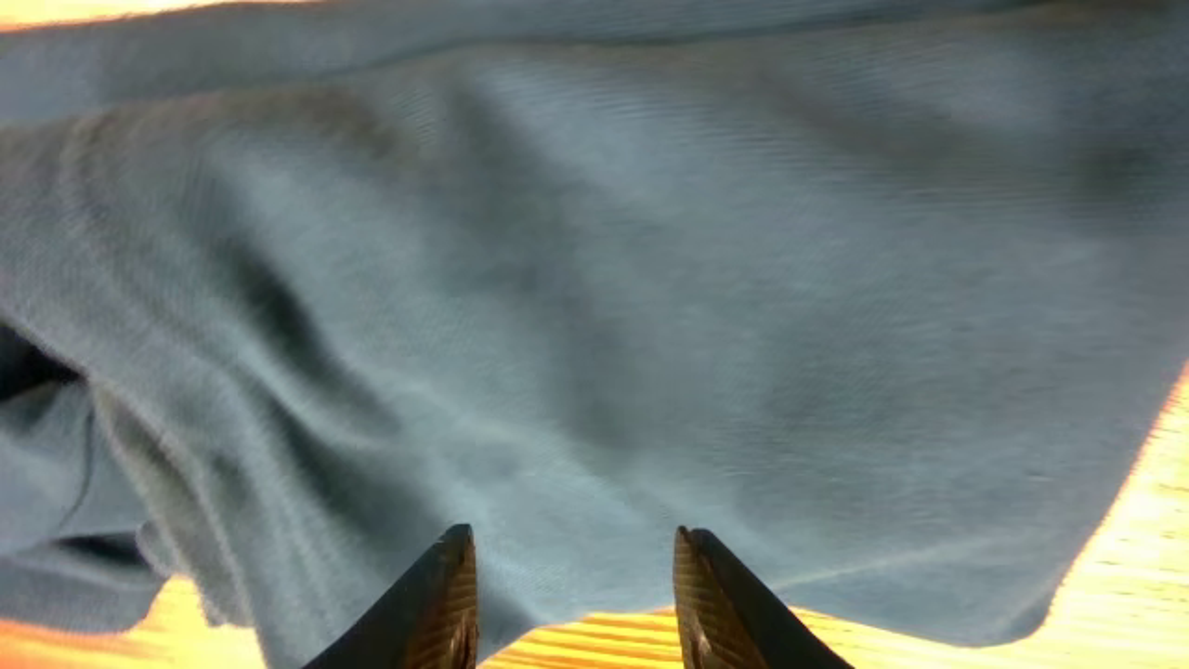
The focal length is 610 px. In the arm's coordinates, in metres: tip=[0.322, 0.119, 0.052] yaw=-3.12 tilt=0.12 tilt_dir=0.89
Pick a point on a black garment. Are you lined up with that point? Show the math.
Black garment: at (576, 275)
Spot straight below the gripper: (608, 360)
Gap right in the image: about -0.008 m
Gap up in the image: about 0.019 m
Image right, in the arm's axes = (cos(yaw), sin(yaw)) = (cos(-3.12), sin(-3.12)) = (-1.000, -0.022)
Image up, in the arm's axes = (-sin(yaw), cos(yaw)) = (0.022, -1.000)
Move = gap right * image right + gap up * image up = -0.008 * (-1.000, -0.022) + 0.019 * (0.022, -1.000) = (0.008, -0.019) m
Goal = tip + move = (0.322, 0.119) + (0.008, -0.019) = (0.330, 0.100) m
Length of the move = sqrt(0.008^2 + (-0.019)^2) = 0.021 m
Lined up (within 0.02 m)? 0.021 >= 0.02, so no
